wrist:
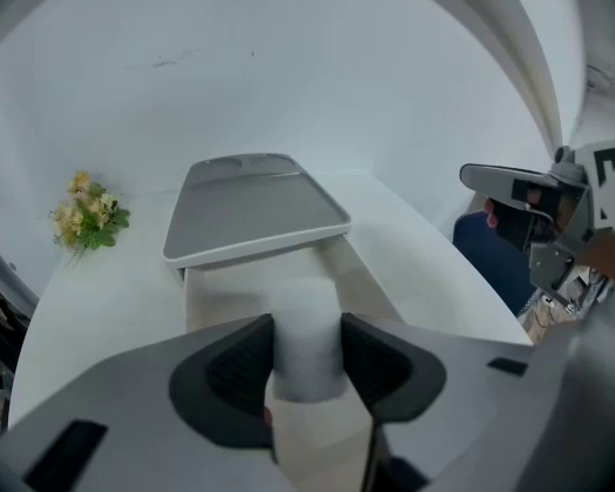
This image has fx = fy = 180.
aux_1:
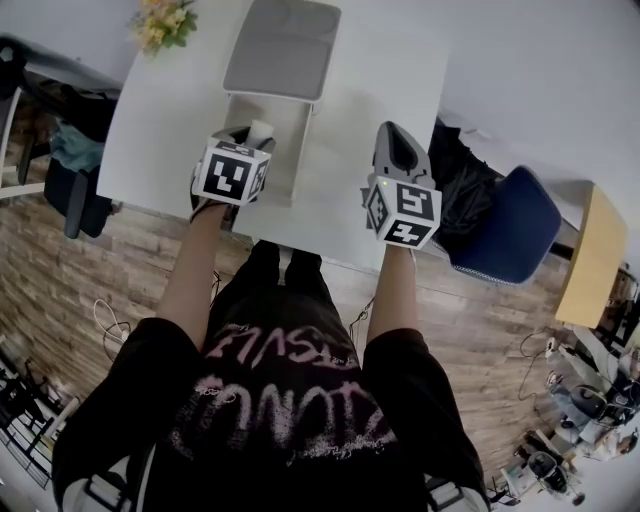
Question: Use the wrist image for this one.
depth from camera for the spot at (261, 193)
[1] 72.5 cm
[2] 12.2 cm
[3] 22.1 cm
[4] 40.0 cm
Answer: 3

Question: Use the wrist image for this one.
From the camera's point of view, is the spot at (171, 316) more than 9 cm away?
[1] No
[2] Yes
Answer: 2

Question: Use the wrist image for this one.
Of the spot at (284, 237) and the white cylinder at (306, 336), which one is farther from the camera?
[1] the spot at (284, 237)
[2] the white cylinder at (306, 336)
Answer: 1

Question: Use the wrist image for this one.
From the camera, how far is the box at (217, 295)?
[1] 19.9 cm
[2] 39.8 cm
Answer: 1

